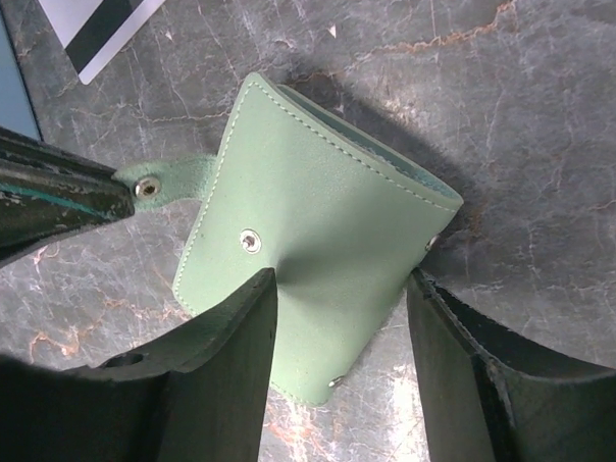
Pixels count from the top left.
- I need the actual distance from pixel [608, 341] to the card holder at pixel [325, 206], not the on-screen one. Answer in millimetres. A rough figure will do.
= 93
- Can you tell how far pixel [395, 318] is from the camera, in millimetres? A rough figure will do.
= 160
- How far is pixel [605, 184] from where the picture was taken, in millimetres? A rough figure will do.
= 110
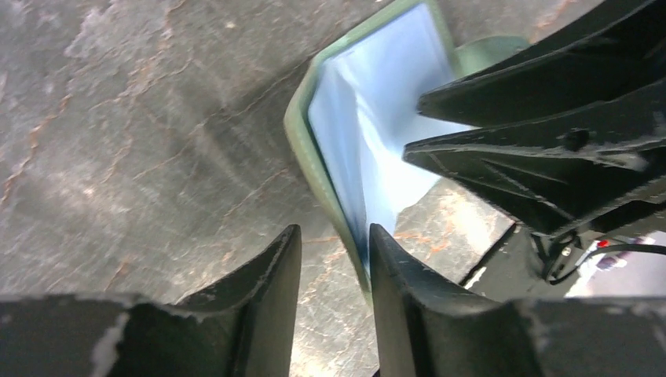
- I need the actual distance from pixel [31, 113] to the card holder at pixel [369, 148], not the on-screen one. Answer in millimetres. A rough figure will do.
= 143
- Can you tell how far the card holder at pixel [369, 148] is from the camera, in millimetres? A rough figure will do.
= 183
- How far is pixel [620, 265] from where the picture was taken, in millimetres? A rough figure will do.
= 358
